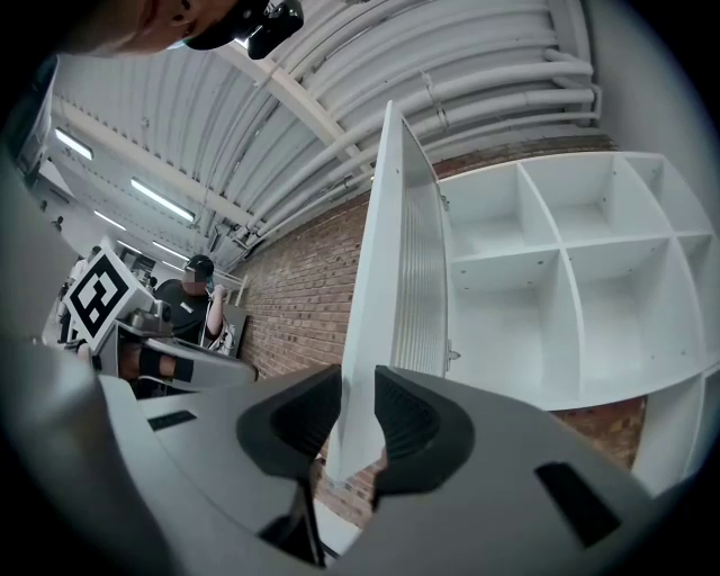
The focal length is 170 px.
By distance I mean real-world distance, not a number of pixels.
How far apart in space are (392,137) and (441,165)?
1021 millimetres

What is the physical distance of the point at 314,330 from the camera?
3.402 ft

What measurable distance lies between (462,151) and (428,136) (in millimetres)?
250

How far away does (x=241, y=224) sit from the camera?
2250 millimetres

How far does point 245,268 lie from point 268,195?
1502 millimetres

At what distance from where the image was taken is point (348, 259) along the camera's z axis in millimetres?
1097

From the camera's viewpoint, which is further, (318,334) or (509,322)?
(318,334)

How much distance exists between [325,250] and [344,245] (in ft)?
0.686

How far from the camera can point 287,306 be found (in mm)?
1336

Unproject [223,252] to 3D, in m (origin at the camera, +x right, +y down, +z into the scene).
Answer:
(-2.818, -0.649, 2.889)

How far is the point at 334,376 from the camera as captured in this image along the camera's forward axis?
0.328 feet

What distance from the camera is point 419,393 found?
0.071 metres

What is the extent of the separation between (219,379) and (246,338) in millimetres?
1993

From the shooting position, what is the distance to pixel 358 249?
1.075 metres

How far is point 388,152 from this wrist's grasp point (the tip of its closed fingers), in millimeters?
242

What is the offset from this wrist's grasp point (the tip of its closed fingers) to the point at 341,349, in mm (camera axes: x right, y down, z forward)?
(-97, 291, 755)

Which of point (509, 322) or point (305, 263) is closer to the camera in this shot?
point (509, 322)

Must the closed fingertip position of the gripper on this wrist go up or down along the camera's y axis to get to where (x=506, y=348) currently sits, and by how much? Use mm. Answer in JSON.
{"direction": "down", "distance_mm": 132}

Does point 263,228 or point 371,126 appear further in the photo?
point 263,228

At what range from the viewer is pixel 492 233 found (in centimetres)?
49.8

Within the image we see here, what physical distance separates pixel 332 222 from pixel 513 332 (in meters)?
1.417

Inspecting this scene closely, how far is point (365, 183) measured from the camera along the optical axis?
1295 mm

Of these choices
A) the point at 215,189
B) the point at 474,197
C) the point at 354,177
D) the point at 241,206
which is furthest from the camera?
the point at 241,206

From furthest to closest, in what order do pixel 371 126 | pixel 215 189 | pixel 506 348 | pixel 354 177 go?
pixel 215 189, pixel 354 177, pixel 371 126, pixel 506 348

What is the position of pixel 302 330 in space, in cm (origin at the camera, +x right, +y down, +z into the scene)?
(-40.5, 31.6, 111.0)

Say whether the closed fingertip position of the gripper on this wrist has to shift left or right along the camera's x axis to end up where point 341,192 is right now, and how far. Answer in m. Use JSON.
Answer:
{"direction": "left", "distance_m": 0.171}

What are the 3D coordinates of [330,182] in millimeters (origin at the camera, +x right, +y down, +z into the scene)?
(-245, -806, 1221)
